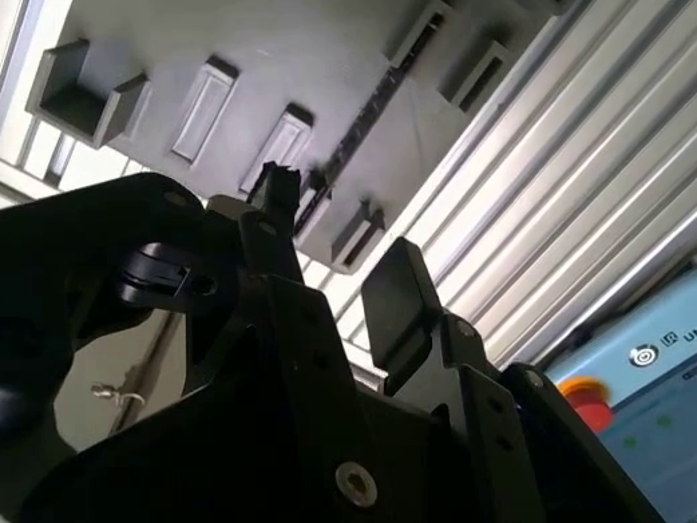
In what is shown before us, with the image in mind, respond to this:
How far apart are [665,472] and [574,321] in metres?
0.142

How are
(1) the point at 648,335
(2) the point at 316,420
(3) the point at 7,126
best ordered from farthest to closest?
(1) the point at 648,335 → (3) the point at 7,126 → (2) the point at 316,420

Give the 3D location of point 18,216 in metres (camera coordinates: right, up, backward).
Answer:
(-0.052, 0.007, -0.080)

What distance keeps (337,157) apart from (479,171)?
0.274 ft

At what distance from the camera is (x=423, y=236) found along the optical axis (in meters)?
0.330

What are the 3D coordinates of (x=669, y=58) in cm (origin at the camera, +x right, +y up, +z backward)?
(16.7, 10.6, -28.1)

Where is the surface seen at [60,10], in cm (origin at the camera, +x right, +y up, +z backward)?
(-14.8, 13.0, -26.0)

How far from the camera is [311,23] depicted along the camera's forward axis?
262 mm

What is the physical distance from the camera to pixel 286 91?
0.277 meters

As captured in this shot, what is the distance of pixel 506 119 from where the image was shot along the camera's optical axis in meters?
0.295

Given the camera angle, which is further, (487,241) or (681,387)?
(681,387)

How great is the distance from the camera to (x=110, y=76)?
0.892ft

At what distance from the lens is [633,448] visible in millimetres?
385

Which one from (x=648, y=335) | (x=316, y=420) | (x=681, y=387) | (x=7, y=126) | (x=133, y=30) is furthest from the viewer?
(x=681, y=387)

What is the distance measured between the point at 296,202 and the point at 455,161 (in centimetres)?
19.6

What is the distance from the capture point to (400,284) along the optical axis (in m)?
0.139

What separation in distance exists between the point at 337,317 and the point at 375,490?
0.296m

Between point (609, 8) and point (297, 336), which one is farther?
point (609, 8)

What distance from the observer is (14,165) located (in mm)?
301

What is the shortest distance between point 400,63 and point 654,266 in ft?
0.699

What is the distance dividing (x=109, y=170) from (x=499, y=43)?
22.8 centimetres

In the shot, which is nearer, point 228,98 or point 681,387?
point 228,98

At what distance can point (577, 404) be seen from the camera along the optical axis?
0.337 metres
